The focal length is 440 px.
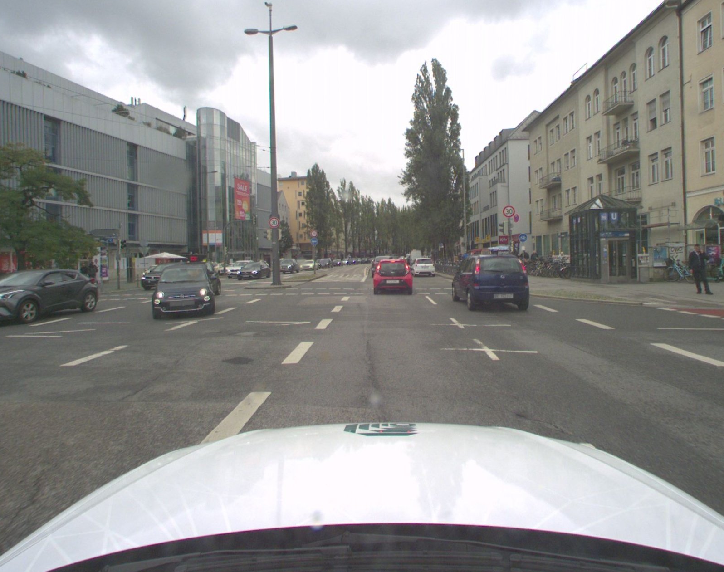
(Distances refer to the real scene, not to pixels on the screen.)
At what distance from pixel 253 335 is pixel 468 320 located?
195 inches

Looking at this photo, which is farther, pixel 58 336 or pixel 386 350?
pixel 58 336

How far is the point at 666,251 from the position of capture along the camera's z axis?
1976 centimetres

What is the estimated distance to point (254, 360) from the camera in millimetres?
6913

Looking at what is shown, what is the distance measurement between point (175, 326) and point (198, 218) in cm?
6437

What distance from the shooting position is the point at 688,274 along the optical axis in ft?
61.3

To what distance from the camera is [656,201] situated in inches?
1242

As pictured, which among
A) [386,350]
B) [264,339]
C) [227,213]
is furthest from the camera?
[227,213]

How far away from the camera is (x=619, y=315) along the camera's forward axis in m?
10.9

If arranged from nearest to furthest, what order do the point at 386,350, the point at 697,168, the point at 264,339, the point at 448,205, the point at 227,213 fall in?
the point at 386,350 → the point at 264,339 → the point at 697,168 → the point at 448,205 → the point at 227,213

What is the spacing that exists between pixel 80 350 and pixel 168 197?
63.5 meters

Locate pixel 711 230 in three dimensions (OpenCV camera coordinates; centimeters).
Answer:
(2296, -363, 2802)

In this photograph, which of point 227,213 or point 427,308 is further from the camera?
point 227,213

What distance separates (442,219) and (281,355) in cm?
6375

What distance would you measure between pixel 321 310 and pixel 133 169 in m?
58.1

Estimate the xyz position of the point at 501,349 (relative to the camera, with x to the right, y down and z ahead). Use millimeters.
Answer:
(2244, 987, 7063)

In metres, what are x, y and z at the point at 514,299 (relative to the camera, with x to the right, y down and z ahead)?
(4.05, 0.33, 11.55)

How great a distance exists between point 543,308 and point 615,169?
3199 centimetres

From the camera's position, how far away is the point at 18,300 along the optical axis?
12.7m

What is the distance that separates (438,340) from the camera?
8.07 metres

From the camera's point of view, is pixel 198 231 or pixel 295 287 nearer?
pixel 295 287

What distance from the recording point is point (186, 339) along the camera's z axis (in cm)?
896

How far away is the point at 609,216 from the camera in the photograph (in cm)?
2015
